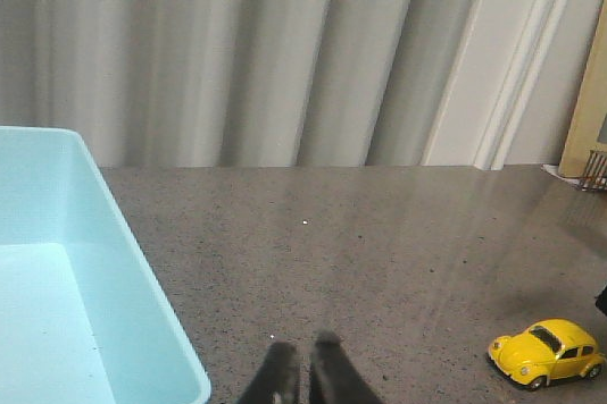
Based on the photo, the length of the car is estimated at 9cm.
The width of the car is 5cm.
